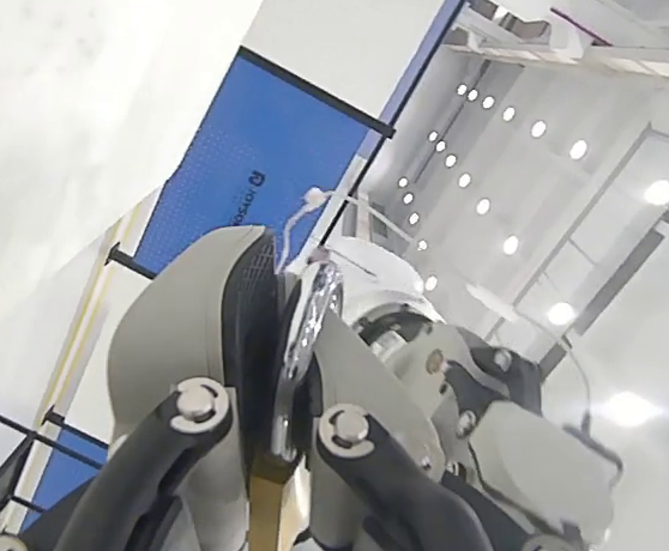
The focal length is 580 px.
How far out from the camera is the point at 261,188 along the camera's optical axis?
338.2 centimetres

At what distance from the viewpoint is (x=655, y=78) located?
958.9cm

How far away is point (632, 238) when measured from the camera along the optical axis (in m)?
9.087

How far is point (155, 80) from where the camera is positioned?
44.6 centimetres

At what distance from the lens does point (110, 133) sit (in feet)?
1.369

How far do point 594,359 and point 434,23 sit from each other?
300.06 inches

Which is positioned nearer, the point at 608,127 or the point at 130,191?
the point at 130,191

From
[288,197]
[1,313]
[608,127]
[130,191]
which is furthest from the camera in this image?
[608,127]

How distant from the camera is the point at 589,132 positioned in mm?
10419

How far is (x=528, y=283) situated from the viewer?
33.397ft

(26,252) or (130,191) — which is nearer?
(26,252)

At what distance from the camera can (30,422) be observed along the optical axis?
156.04 inches

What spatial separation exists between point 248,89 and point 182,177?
0.671 m

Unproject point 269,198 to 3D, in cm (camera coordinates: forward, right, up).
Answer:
(340.2, -38.7, 45.9)

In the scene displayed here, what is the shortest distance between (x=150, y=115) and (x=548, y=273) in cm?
1030.7

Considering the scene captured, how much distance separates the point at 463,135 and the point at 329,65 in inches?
397.14

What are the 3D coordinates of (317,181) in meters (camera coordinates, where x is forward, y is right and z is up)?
(3.336, -0.101, 0.543)

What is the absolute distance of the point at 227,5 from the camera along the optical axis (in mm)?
536

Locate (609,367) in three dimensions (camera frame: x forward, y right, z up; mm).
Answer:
(8931, 4166, -1392)

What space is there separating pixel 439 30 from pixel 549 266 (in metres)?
7.847

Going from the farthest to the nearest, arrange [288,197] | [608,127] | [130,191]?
[608,127] → [288,197] → [130,191]

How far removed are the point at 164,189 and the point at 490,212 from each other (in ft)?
29.387

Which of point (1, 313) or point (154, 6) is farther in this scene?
point (1, 313)
